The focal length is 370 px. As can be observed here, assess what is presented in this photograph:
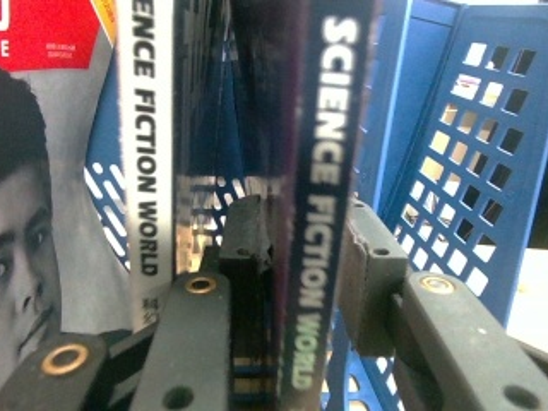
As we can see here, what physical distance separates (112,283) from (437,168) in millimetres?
232

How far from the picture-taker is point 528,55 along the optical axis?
0.644 feet

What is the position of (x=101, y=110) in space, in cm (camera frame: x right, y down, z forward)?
(-10.4, -5.7, 21.7)

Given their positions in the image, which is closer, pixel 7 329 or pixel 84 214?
pixel 7 329

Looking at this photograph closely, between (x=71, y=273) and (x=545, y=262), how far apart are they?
0.64 m

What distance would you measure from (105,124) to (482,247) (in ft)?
0.77

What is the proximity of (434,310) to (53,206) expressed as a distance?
19.1 centimetres

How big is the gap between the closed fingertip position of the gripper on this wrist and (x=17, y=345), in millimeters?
135

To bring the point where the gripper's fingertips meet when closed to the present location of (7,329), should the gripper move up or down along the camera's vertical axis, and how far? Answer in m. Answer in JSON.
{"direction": "down", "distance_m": 0.045}

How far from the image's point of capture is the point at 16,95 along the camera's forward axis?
146 mm

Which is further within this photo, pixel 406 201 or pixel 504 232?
pixel 406 201

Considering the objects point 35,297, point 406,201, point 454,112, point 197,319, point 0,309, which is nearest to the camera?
point 197,319

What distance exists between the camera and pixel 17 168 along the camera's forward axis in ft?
0.50

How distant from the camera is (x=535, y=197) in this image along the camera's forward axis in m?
0.18

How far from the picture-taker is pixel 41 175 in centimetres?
17.4

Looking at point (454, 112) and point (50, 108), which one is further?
point (454, 112)

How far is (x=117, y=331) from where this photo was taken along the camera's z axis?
0.775 ft

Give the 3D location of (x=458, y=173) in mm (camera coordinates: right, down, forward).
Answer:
(111, -19, 229)

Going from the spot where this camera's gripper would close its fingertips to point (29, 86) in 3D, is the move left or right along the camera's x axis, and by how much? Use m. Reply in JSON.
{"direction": "left", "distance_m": 0.111}

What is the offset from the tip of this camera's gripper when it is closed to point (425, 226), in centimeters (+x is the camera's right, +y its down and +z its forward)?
(9.7, 0.8, 14.4)

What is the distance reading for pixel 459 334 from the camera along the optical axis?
0.06 meters

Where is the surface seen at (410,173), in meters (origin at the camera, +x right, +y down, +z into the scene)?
(0.098, -0.023, 0.271)

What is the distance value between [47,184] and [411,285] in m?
0.18

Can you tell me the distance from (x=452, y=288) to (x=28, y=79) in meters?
0.17

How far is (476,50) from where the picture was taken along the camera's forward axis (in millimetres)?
224

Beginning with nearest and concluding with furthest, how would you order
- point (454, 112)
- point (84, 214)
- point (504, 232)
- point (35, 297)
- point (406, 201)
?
point (35, 297), point (504, 232), point (84, 214), point (454, 112), point (406, 201)

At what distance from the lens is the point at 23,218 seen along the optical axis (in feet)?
0.52
